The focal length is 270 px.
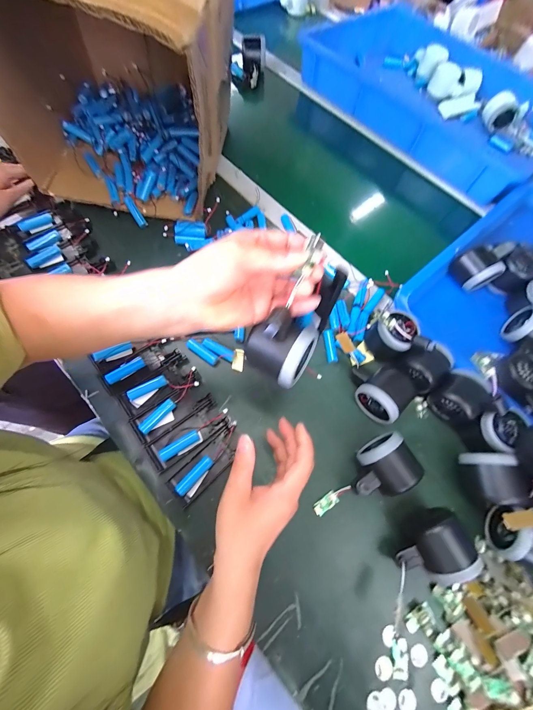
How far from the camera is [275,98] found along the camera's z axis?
700mm

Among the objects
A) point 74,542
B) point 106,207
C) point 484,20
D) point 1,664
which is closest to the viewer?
point 1,664

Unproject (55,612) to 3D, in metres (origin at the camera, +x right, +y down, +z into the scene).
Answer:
(-0.134, 0.164, 0.174)

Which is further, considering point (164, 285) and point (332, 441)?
point (332, 441)

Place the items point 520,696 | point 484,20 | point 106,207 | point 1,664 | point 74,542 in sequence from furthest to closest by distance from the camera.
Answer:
point 484,20, point 106,207, point 520,696, point 74,542, point 1,664

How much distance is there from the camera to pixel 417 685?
28.1 centimetres

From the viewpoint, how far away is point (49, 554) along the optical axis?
0.615 ft

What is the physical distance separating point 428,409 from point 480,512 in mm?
137

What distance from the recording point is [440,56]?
662 millimetres

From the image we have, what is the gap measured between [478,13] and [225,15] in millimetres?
764

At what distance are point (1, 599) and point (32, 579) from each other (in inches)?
0.68

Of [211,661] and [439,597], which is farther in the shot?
[439,597]

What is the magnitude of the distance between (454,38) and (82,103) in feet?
3.018

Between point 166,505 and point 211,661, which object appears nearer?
point 211,661

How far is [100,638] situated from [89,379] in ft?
0.898

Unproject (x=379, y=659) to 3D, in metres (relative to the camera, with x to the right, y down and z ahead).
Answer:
(0.118, 0.317, 0.284)

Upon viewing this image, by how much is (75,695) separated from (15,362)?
0.238 meters

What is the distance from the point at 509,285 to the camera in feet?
1.465

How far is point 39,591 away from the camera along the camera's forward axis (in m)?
0.174

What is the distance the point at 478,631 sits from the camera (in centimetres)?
28.6

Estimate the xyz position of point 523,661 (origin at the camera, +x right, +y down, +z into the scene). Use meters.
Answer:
(0.250, 0.298, 0.266)

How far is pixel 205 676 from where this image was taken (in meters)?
0.210

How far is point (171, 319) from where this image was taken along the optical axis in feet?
0.747
